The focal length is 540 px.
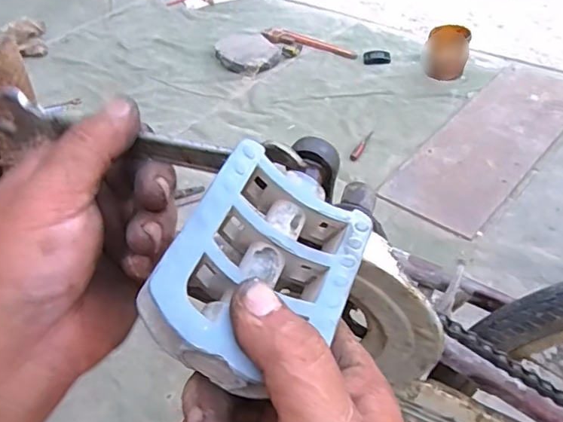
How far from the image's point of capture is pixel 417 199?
130.8 centimetres

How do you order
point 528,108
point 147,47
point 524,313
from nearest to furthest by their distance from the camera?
point 524,313, point 528,108, point 147,47

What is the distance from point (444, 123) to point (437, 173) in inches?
7.66

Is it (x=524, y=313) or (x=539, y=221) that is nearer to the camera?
(x=524, y=313)

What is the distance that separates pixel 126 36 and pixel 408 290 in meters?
1.897

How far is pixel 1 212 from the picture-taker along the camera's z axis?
0.223m

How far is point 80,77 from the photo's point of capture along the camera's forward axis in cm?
180.1

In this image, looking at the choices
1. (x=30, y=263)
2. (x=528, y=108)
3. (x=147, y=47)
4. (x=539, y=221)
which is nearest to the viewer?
(x=30, y=263)

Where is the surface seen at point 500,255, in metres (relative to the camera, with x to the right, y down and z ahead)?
(0.478, 0.096, 1.190)

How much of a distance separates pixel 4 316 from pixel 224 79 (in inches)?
62.55

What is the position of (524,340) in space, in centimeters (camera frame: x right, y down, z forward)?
(17.8, 9.5, 39.9)

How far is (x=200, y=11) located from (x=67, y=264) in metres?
1.989

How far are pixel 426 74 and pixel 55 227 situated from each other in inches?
62.77

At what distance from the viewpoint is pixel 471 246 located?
1207 mm

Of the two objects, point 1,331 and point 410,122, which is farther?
point 410,122

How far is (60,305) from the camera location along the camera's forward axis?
224mm

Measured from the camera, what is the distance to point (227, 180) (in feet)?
0.693

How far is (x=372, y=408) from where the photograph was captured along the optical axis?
0.617 feet

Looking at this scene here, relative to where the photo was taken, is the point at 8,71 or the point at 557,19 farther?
the point at 557,19

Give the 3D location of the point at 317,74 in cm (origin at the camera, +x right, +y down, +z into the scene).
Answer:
(11.3, -42.8, 171.0)

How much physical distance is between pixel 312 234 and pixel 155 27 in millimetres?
1926

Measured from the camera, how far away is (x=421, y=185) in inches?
52.66

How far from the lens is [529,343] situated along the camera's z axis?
40.1 cm
